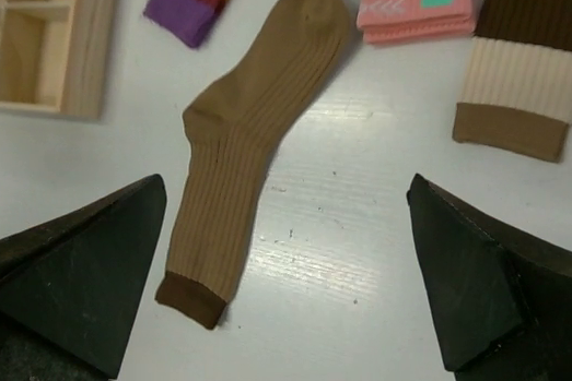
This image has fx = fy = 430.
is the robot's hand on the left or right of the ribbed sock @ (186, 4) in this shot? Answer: right
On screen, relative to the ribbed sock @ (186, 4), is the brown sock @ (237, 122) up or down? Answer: down
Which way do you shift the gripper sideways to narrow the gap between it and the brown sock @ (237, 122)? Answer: left
